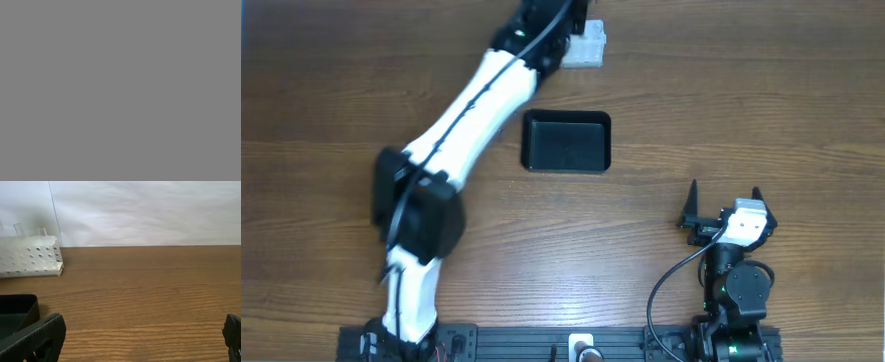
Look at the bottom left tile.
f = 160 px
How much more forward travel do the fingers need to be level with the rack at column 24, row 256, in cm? 27 cm
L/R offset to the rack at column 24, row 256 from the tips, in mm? left 314 mm
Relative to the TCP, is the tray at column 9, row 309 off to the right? no
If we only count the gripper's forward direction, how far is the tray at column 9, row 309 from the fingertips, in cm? 14 cm
